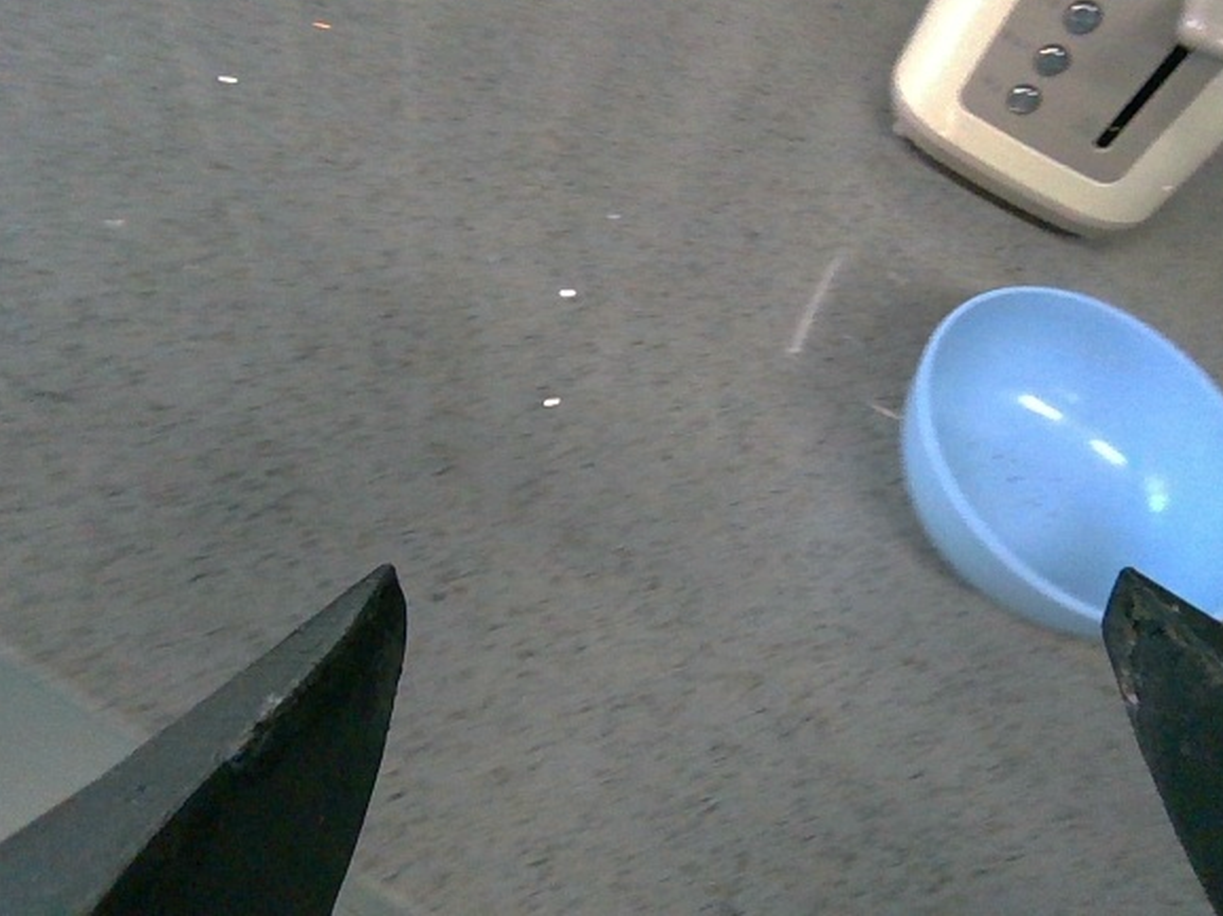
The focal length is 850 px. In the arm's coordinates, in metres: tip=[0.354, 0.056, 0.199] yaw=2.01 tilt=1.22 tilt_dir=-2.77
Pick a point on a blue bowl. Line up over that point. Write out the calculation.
Blue bowl: at (1073, 449)
Where the gripper would land: (560, 886)
Offset right in the picture ≈ 0.195 m
Offset up in the picture ≈ 0.167 m
Picture right, in the arm's axes = (cos(yaw), sin(yaw)) = (cos(2.01), sin(2.01)) = (-0.425, 0.905)
Picture up, in the arm's axes = (-sin(yaw), cos(yaw)) = (-0.905, -0.425)
Move = offset right * picture right + offset up * picture up = 0.195 * (-0.425, 0.905) + 0.167 * (-0.905, -0.425) = (-0.234, 0.106) m
Goal = tip + move = (0.354, 0.056) + (-0.234, 0.106) = (0.120, 0.162) m
Distance to move = sqrt((-0.234)^2 + 0.106^2) = 0.257 m
Lined up to begin with (within 0.02 m)? 0.257 >= 0.02, so no
